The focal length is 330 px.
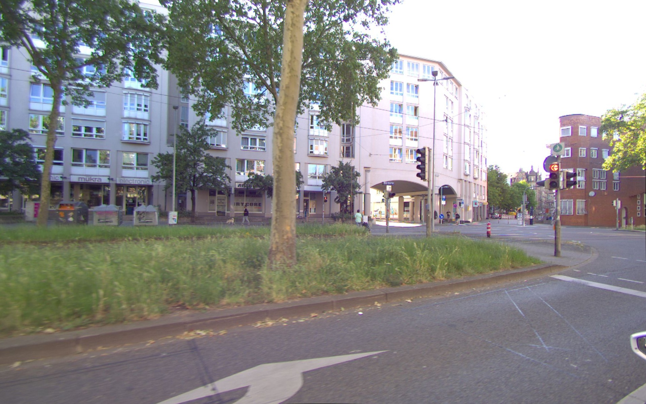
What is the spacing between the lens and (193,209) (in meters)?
33.1

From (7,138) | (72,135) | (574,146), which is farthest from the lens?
(574,146)

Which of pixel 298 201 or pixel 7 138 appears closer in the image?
pixel 7 138

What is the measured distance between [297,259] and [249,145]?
30694 mm

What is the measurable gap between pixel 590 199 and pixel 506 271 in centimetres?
6268

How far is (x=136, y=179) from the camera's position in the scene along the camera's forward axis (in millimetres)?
31826

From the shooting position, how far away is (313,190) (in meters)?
40.5

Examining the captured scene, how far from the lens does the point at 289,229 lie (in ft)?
20.1

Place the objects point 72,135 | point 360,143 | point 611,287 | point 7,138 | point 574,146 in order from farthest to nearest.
point 574,146 → point 360,143 → point 72,135 → point 7,138 → point 611,287

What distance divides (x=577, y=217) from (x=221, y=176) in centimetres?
5599

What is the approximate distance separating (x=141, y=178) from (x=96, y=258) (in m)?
30.7

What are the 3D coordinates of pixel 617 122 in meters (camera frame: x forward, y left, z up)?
(39.73, -35.07, 9.43)

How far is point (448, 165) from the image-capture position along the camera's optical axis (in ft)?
159

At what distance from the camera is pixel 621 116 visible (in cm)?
4149

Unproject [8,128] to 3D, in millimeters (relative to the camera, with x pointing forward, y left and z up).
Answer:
(28665, 27463, 6282)

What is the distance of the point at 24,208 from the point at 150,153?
10.5 m

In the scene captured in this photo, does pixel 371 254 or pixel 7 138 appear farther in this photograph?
pixel 7 138

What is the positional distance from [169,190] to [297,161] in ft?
45.8

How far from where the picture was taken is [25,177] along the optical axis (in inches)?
1011

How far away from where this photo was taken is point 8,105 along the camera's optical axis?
28.7 meters

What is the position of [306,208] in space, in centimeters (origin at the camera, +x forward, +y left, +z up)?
(4023, 230, -44)

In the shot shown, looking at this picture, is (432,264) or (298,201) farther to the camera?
(298,201)

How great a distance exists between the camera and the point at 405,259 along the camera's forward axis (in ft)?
21.5
